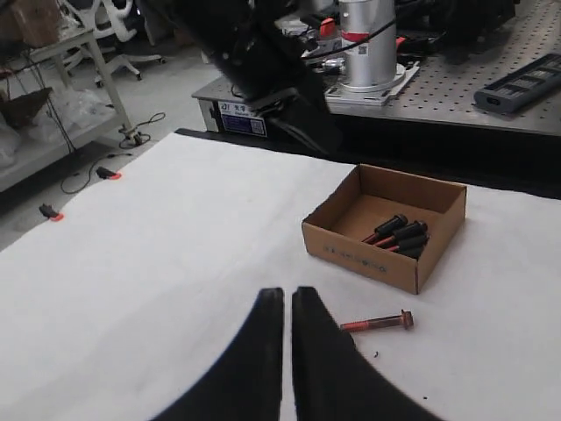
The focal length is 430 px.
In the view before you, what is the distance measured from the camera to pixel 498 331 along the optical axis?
0.42m

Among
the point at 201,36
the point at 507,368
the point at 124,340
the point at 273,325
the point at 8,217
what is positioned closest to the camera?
the point at 273,325

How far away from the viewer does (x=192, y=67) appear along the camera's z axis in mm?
3561

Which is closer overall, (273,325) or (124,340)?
(273,325)

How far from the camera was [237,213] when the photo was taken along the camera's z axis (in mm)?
656

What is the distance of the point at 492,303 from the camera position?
44.7cm

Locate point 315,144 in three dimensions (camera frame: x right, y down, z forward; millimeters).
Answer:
(29, -46, 419)

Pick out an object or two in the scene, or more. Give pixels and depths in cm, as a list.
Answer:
- metal cylinder (369, 53): 72.2 cm
- bolt (379, 322): 44.3 cm

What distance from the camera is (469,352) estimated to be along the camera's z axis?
1.343ft

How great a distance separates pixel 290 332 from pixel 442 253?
0.45m

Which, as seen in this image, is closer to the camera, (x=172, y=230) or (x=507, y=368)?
(x=507, y=368)

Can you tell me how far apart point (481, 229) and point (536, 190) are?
0.12 meters

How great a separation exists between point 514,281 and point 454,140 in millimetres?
260

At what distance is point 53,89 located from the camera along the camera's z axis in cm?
244.9

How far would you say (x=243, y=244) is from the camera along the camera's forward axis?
59.7 centimetres

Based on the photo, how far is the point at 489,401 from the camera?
37.0 centimetres

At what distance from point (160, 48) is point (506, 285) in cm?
420.7

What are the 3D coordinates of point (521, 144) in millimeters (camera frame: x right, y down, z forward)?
(329, -66, 603)
